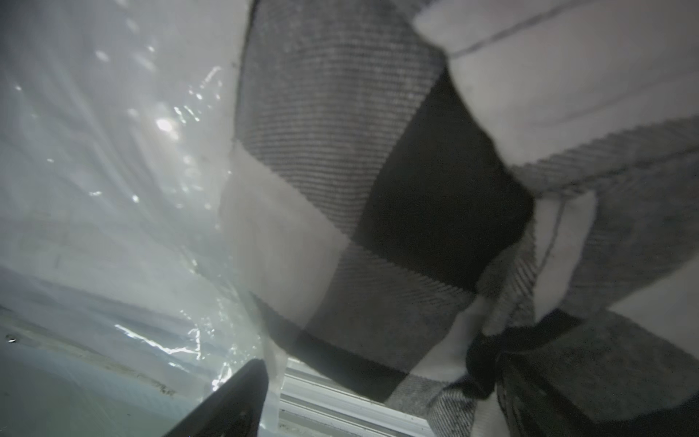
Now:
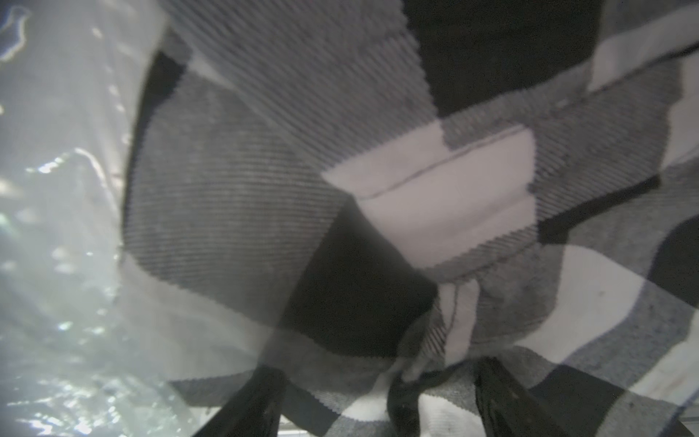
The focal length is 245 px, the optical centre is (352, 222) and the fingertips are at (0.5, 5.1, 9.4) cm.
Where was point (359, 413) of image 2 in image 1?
[428, 371]
